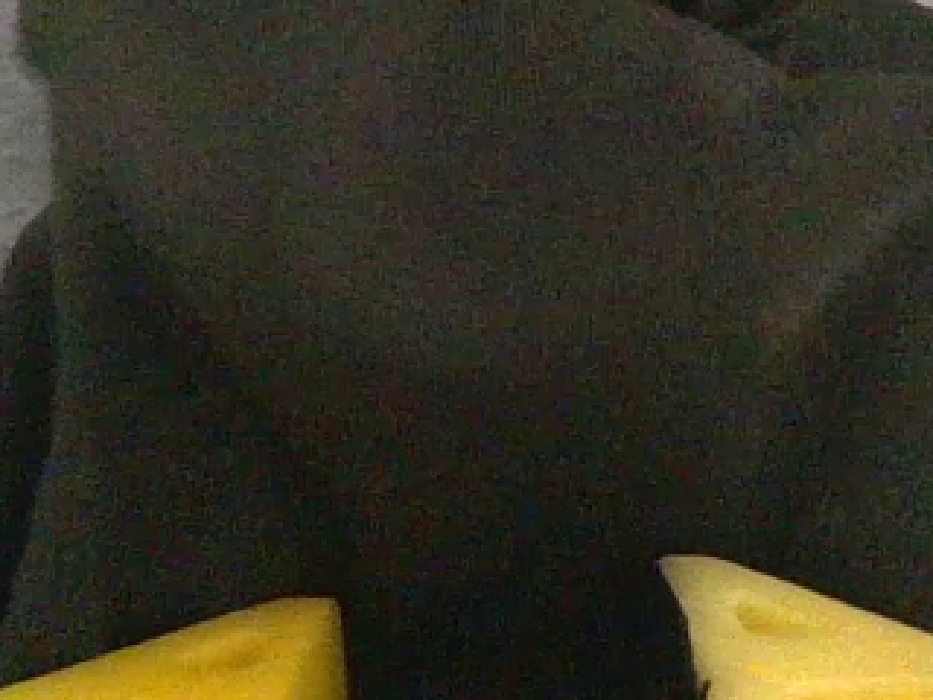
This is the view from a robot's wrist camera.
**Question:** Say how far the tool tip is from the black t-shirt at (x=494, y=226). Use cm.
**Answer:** About 3.3 cm straight-line.

